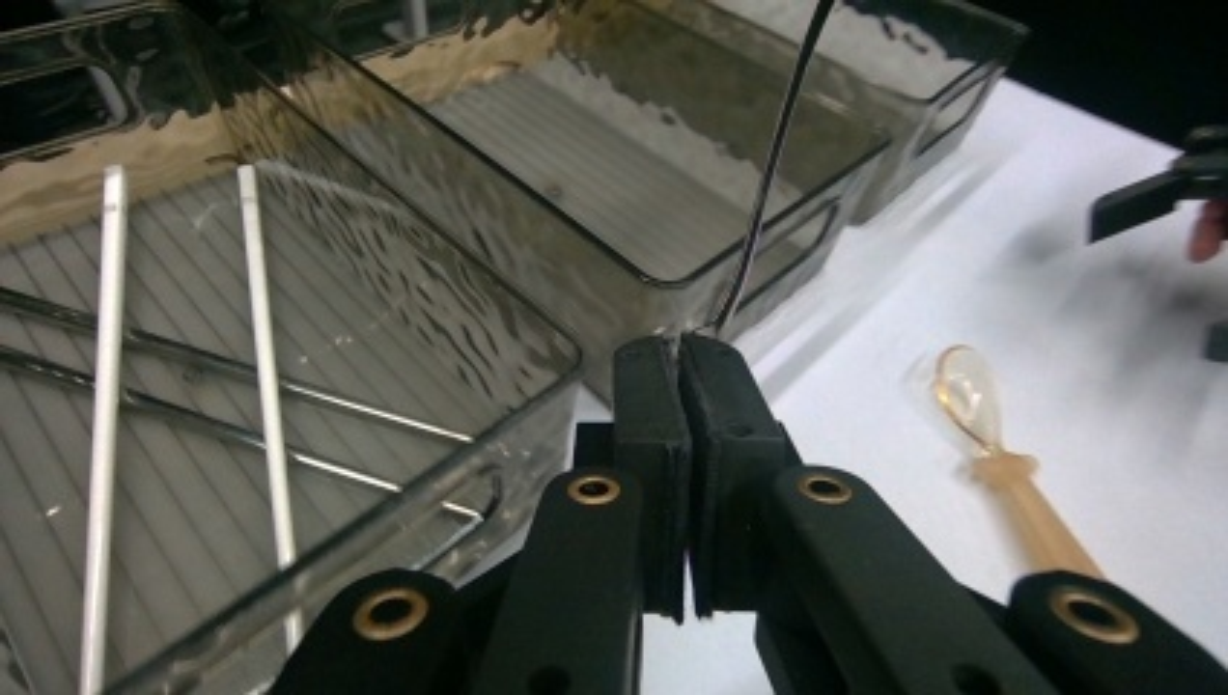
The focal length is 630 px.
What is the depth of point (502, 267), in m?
0.256
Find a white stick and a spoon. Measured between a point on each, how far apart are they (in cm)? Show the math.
White stick: at (250, 198), depth ~ 29.3 cm
Spoon: at (965, 392), depth ~ 28.1 cm
Difference in the image plane ~ 34.1 cm
Depth difference = 29.3 - 28.1 = 1.2 cm
Distance = sqrt(difference in the image plane**2 + depth difference**2) = sqrt(34.1**2 + 1.2**2) = 34.1 cm
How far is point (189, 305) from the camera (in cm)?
25.6
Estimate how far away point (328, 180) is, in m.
0.241
